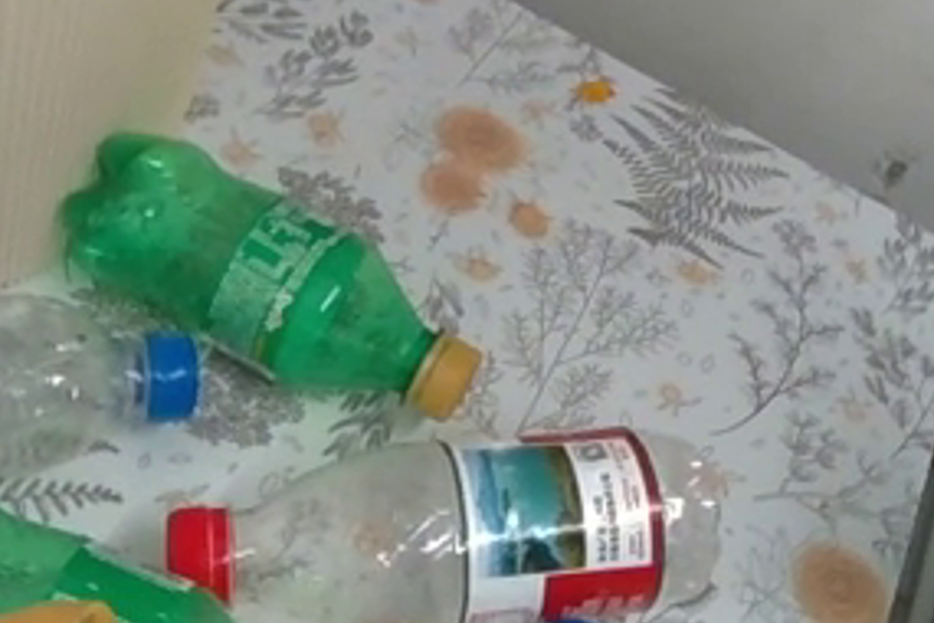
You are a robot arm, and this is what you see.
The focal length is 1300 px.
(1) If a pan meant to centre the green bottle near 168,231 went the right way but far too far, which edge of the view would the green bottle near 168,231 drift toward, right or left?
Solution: right
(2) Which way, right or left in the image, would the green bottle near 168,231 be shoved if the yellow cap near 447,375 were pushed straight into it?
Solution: left
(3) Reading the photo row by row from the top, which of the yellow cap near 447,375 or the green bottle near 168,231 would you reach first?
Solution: the green bottle
